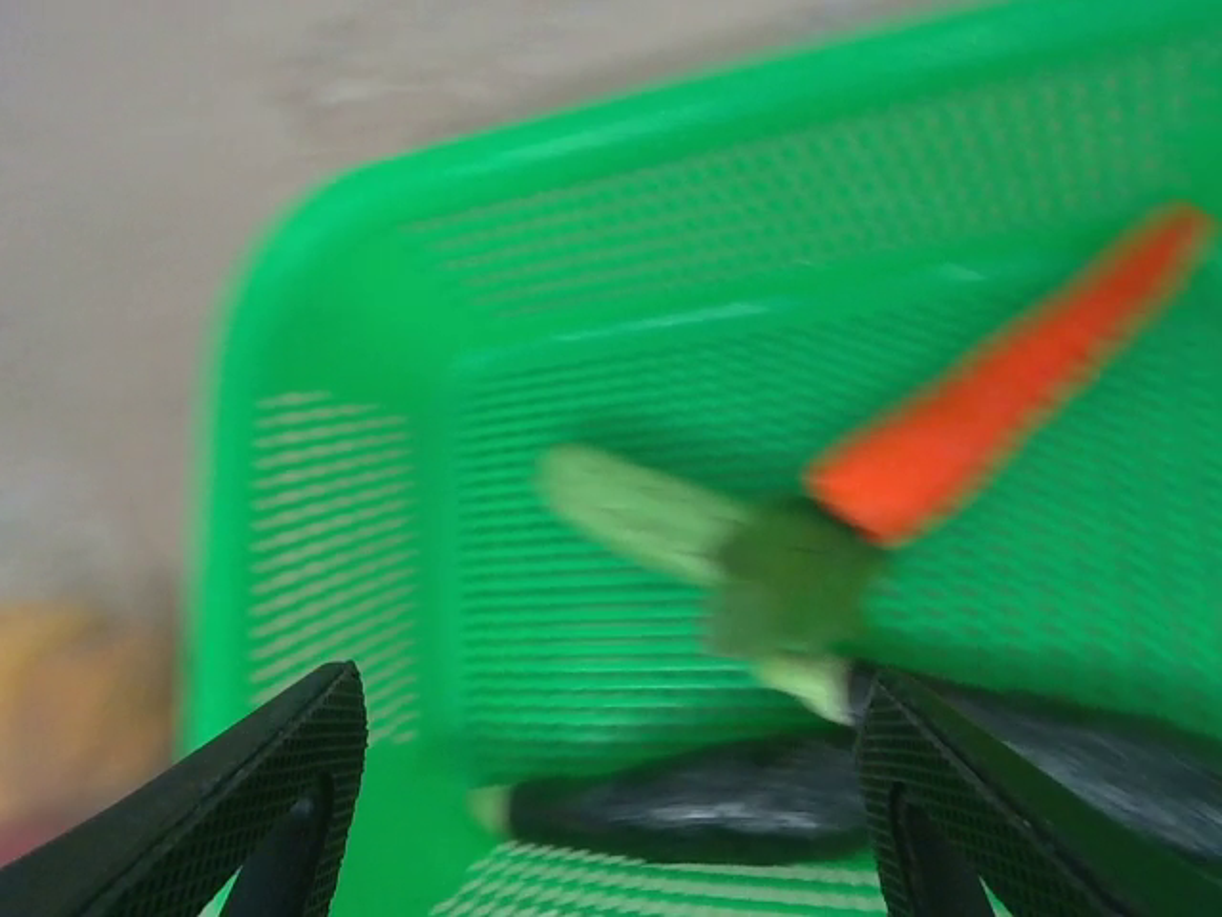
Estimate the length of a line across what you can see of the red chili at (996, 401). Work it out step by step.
Physical size ≈ 14.6 cm
Edges: (837, 516), (1192, 260)
Size in the image = √((1192 - 837)² + (516 - 260)²) = 438 px
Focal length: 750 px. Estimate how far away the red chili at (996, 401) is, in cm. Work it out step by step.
Distance = focal length · physical size / size in the image = 750 · 14.6 / 438 = 25.0 cm
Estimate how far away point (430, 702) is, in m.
0.304
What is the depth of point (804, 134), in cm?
22.3
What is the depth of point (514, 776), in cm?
29.7
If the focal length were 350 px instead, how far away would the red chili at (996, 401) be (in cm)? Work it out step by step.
Distance = focal length · physical size / size in the image = 350 · 14.6 / 438 = 11.7 cm
